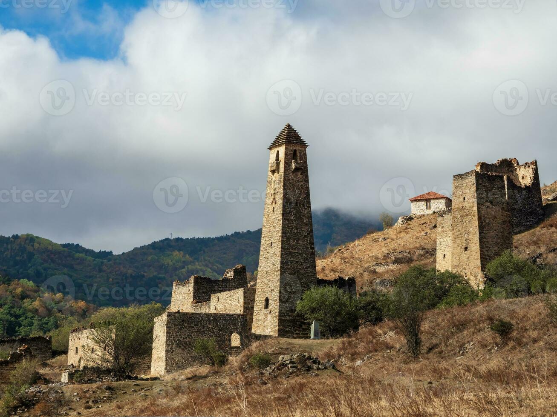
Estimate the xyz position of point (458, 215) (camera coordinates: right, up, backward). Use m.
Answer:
(9.85, -0.41, -38.69)

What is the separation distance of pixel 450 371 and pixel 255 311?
50.6 feet

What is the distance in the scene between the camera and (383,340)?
29391 mm

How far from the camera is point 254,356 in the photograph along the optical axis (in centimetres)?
2808

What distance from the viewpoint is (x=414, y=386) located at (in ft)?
59.9

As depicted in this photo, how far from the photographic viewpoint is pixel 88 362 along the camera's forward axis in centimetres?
3772

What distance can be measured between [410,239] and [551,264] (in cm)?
2476

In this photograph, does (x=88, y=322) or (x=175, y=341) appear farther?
(x=88, y=322)

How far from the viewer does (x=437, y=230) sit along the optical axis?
43.3 m

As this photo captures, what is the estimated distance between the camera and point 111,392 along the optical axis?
26.0 metres

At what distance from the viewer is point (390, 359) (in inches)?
1043

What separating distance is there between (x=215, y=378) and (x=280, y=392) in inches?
270

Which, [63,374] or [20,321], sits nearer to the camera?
[63,374]

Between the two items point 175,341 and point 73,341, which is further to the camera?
point 73,341

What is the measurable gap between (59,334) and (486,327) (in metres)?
38.2

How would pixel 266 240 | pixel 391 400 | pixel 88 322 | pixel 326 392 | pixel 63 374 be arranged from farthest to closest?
pixel 88 322
pixel 266 240
pixel 63 374
pixel 326 392
pixel 391 400

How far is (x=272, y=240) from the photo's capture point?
36.3 metres

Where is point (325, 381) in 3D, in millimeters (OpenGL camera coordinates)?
(1402, -5181, -21125)

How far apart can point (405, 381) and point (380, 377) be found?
2587 mm

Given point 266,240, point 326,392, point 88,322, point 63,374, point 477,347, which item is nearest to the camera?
point 326,392

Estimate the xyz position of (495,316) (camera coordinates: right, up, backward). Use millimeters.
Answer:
(8500, -4225, -27625)

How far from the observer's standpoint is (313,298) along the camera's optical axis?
33.8 meters

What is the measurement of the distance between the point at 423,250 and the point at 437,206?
13950 millimetres
